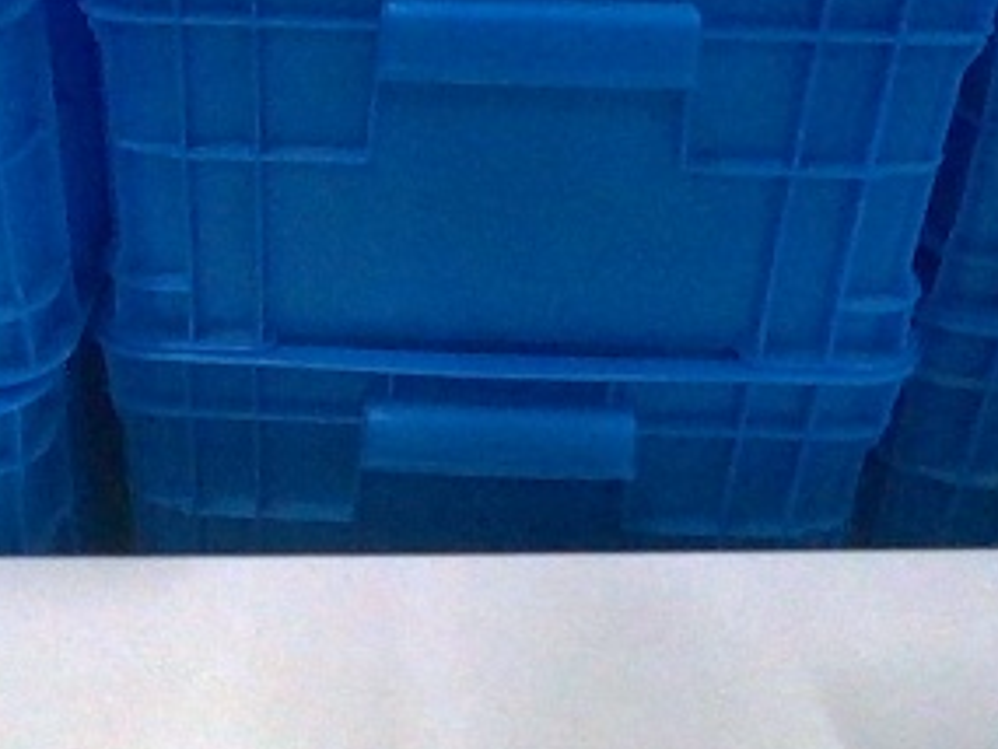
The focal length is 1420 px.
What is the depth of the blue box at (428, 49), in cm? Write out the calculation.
True size ≈ 29.1 cm
Endpoints: (104, 43), (968, 61)
Size in the image = √((968 - 104)² + (61 - 43)²) = 864 px
Depth = focal length · true size / size in the image = 1420 · 29.1 / 864 = 47.8 cm
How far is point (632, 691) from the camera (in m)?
0.460
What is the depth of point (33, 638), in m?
0.478
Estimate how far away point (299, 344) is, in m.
0.538
